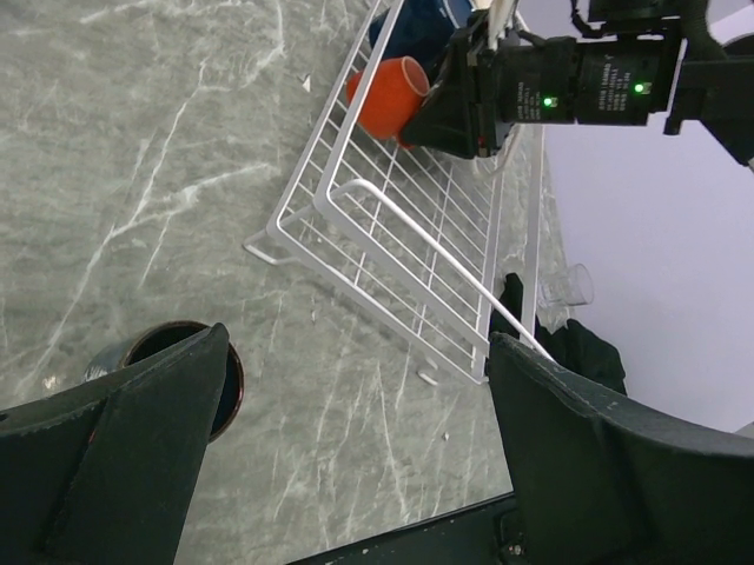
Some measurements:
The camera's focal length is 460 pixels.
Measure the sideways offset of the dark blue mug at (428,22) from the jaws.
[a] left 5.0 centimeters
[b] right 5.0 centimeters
[b]
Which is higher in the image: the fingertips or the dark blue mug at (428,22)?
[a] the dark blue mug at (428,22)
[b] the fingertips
[a]
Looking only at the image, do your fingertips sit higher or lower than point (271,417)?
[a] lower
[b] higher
[b]
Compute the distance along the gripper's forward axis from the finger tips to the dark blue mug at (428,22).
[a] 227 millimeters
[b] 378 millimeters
[b]
